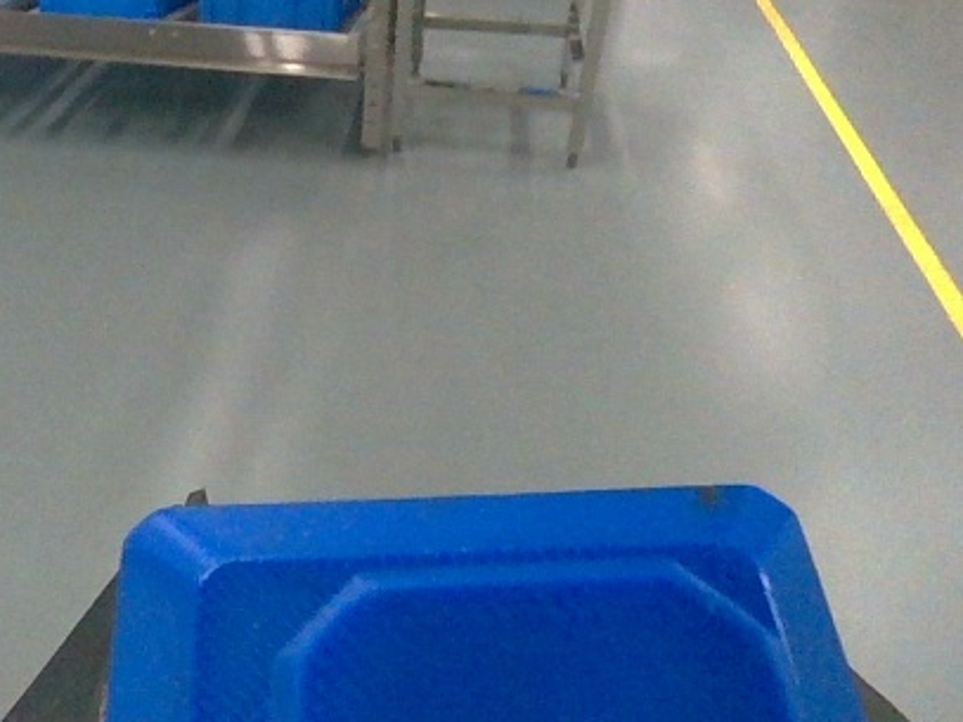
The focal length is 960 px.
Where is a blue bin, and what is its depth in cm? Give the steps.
Location: (559, 687)
Edges: (110, 685), (852, 685)
Size in the image = 852 - 110 = 742 px
True size: about 5.0 cm
Depth = focal length * true size / size in the image = 960 * 5.0 / 742 = 6.5 cm
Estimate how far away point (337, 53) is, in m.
2.251
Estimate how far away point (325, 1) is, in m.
2.207
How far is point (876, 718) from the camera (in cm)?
6.8
